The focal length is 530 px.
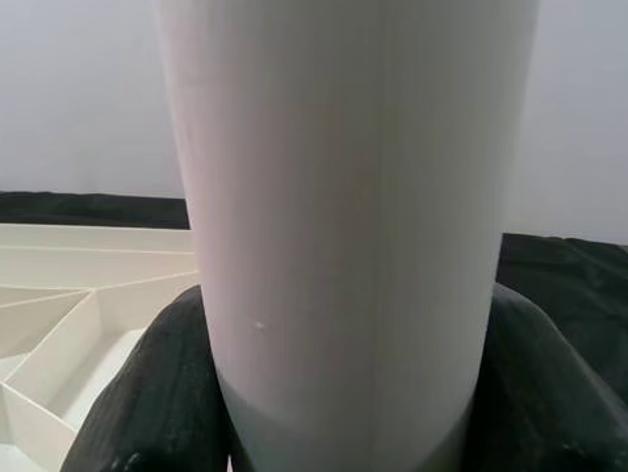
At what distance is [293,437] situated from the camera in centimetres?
6.1

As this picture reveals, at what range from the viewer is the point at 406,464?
6.3 cm

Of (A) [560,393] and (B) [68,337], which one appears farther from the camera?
(B) [68,337]

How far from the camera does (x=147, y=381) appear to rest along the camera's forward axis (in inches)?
2.33

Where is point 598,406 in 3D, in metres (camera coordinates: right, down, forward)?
(0.030, 0.018, 0.058)

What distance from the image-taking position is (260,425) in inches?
2.48

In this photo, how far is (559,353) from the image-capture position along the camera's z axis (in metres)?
0.064

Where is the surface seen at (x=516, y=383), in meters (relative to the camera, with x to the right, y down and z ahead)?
(0.023, 0.017, 0.061)

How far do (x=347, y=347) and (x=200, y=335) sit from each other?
0.069ft

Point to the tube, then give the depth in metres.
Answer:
(350, 225), 0.053 metres

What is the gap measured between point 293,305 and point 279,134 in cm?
1.8

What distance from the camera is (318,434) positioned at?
0.060 meters

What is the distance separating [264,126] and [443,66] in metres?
0.020

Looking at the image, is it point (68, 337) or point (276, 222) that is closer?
point (276, 222)

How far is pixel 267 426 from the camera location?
2.45 inches

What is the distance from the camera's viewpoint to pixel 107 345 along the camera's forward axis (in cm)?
31.1

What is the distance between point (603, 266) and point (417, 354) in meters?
0.510
